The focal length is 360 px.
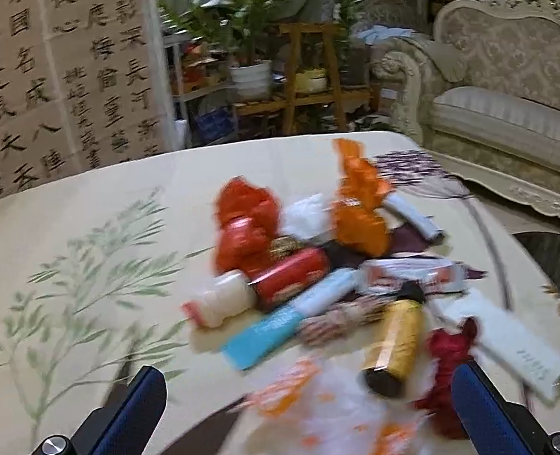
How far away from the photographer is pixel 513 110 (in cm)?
123.9

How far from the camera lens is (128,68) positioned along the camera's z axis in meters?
0.91

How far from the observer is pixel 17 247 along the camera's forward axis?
32.1 centimetres

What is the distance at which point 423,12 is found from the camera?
3782 mm

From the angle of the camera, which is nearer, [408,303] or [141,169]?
[408,303]

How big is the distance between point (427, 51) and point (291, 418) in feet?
5.55

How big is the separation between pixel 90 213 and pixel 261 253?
0.24 m

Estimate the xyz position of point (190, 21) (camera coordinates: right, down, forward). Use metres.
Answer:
(-0.337, -0.761, 1.122)

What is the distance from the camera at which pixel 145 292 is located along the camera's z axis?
0.24 m

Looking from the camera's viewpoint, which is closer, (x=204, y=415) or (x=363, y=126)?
(x=204, y=415)

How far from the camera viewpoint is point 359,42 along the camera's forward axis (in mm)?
1249

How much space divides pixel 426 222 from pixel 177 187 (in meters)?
0.26

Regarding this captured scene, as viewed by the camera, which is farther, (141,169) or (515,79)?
(515,79)

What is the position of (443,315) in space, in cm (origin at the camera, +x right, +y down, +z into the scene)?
(10.2, 5.3, 20.0)

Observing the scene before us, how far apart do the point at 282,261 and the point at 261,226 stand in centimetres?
3.9

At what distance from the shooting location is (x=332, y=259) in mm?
232

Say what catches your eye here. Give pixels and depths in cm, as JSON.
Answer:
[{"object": "floral tablecloth", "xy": [43, 299], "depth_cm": 24.4}]

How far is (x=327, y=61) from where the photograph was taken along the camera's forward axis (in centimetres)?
120.7
